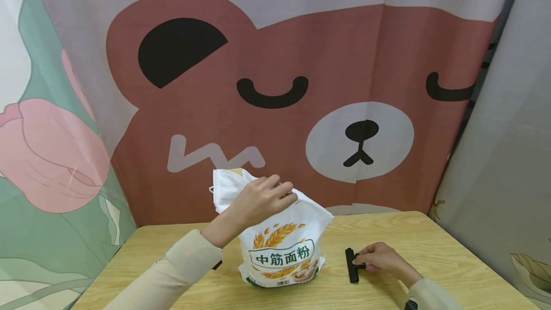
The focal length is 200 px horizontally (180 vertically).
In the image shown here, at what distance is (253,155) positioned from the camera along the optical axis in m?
0.607

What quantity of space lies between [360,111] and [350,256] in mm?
440

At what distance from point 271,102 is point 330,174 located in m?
0.307

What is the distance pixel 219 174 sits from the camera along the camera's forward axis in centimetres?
44.6

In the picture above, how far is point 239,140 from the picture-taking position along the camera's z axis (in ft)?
1.925

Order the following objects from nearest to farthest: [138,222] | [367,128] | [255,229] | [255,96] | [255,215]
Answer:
[255,215]
[255,229]
[255,96]
[367,128]
[138,222]

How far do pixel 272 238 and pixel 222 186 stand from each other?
0.158m

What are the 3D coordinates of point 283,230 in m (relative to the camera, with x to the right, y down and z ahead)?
(0.020, 0.167, 0.403)

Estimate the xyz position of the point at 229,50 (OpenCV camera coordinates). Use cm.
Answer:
(-10.5, -27.6, 48.0)

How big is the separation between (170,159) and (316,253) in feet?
1.583

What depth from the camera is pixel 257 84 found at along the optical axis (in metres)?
0.516

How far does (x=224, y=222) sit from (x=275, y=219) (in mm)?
124

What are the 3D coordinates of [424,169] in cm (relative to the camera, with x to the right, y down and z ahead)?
(48.1, 4.9, 64.8)

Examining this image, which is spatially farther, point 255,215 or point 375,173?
point 375,173

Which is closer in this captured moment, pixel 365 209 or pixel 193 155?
pixel 193 155

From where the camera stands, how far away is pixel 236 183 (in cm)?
43.1

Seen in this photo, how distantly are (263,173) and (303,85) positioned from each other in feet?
1.012

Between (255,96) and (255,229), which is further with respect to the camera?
(255,96)

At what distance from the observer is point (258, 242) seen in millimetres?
414

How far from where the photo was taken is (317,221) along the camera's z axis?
436 mm

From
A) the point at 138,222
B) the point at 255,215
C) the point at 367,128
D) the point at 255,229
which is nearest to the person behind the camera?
the point at 255,215

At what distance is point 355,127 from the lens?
58.9 centimetres

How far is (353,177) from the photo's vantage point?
65.3cm
